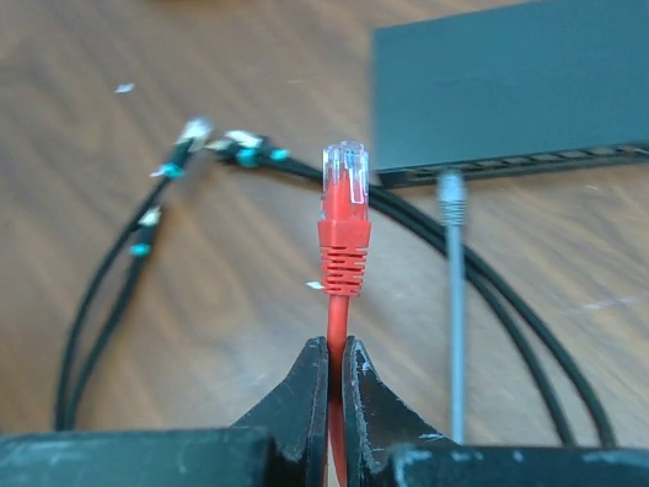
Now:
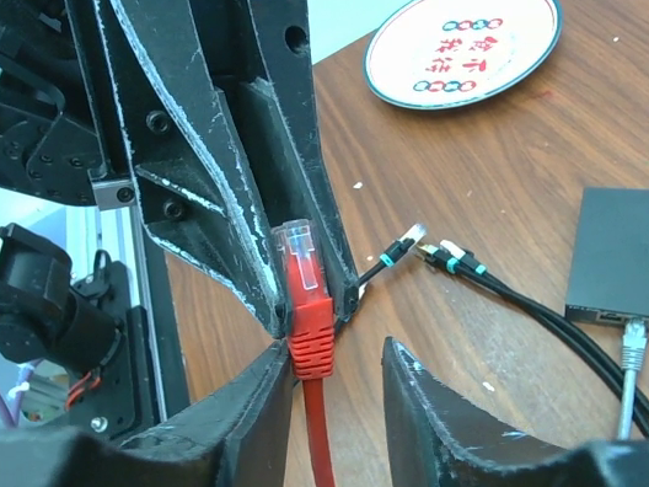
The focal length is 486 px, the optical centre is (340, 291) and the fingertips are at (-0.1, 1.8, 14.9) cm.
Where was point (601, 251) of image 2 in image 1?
[400, 100]
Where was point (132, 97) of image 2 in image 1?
out of view
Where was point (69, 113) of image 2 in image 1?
out of view
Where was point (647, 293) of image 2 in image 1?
[454, 136]
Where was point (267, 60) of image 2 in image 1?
out of view
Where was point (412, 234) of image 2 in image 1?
[193, 132]
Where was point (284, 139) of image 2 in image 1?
out of view
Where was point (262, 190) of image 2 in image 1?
out of view
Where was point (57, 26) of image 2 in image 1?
out of view
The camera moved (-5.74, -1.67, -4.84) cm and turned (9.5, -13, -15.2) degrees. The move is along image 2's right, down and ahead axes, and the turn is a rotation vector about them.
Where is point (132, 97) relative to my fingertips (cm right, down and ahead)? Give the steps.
In image 1: out of view, so can't triangulate
Estimated depth: about 14.5 cm
Right of the camera = (x - centre x) * depth / focal length = (132 - 340) * 14.5 / 486 = -6.2 cm
Down from the camera = (y - centre y) * depth / focal length = (97 - 291) * 14.5 / 486 = -5.8 cm
Offset = (right, down, depth) - fingertips = (-6.2, -5.8, 14.5) - (-0.1, 1.8, 14.9) = (-6.1, -7.6, -0.4) cm
Between the fingers? no
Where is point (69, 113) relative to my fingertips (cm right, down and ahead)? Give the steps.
In image 1: out of view, so can't triangulate
Estimated depth: about 22.0 cm
Right of the camera: about -12.5 cm
Down from the camera: about -8.2 cm
Offset = (right, down, depth) - fingertips = (-12.5, -8.2, 22.0) - (-0.1, 1.8, 14.9) = (-12.4, -10.0, 7.1) cm
Between the fingers? no
